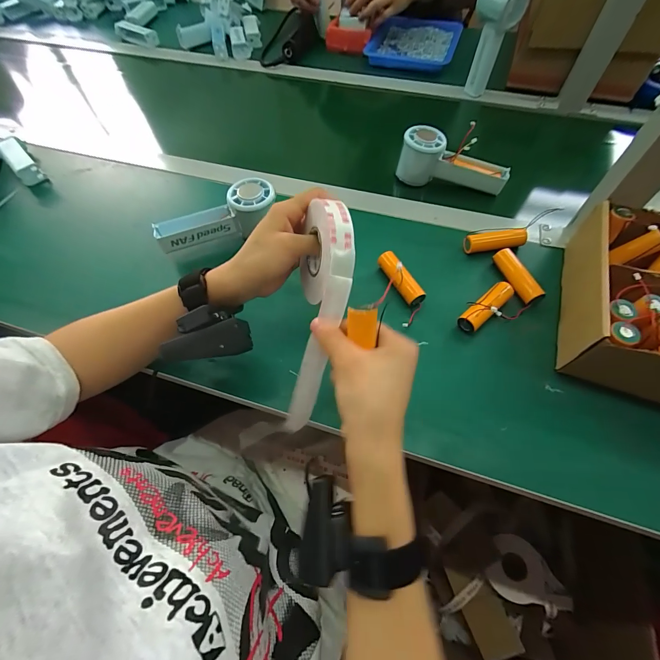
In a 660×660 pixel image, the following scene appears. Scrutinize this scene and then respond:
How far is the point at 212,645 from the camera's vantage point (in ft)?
0.522

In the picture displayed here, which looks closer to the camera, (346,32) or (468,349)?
(468,349)

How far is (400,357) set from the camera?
231mm

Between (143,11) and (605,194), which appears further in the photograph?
(143,11)

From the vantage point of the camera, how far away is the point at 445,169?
456 millimetres

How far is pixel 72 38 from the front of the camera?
2.585 ft

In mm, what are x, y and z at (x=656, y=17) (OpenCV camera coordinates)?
(462, -442, 462)

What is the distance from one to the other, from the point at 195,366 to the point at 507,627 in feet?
2.294

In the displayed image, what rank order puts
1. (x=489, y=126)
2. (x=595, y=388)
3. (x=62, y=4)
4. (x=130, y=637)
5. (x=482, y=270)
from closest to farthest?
(x=130, y=637) → (x=595, y=388) → (x=482, y=270) → (x=489, y=126) → (x=62, y=4)

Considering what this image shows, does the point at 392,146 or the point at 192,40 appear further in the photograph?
the point at 392,146

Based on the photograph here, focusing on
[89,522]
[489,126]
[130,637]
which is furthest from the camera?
[489,126]

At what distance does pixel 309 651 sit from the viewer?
232mm

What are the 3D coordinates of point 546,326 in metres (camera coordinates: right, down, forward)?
(0.233, -0.004, 0.352)

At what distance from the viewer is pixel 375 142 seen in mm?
991

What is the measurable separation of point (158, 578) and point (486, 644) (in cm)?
65.6

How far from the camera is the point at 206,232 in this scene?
40.2 centimetres

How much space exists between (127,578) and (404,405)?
18.1 centimetres

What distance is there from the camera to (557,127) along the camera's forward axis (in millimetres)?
611

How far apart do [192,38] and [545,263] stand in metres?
0.852

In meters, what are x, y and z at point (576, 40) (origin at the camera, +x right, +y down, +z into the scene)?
(0.394, -0.463, 0.524)

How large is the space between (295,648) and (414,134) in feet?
1.796

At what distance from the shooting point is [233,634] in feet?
0.577

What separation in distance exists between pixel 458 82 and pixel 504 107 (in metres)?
0.098
